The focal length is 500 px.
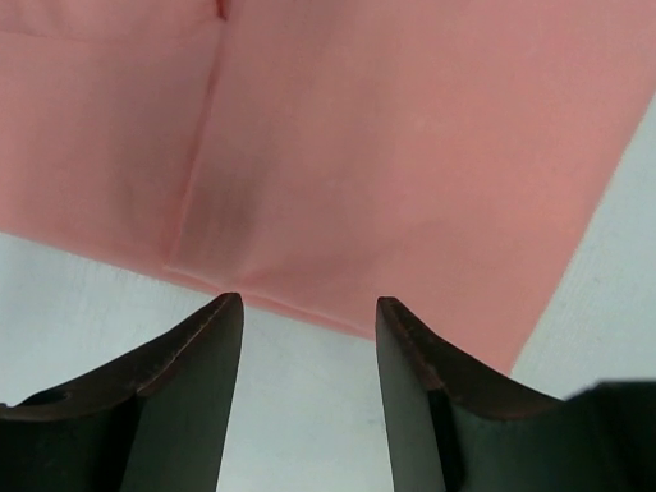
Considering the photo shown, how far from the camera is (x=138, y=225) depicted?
0.22m

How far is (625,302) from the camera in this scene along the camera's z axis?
0.977ft

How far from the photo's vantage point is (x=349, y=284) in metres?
0.25

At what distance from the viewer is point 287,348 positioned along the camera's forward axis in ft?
0.83

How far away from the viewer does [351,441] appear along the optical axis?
278mm

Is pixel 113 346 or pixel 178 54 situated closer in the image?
pixel 178 54

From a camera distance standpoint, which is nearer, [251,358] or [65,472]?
[65,472]

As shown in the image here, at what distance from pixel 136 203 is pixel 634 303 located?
28.7 cm

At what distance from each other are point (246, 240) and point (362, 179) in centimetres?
6.1

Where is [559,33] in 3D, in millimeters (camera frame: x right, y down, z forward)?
(110, -101, 236)

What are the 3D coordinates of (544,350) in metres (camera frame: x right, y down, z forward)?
(0.127, 0.062, 0.293)

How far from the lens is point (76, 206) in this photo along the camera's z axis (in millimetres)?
211

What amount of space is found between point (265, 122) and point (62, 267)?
0.11 metres

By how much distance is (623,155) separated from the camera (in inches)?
10.58

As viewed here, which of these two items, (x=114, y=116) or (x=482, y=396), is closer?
(x=482, y=396)

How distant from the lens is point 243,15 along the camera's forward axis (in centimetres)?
19.9

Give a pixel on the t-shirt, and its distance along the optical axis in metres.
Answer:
[411, 125], 0.231 metres
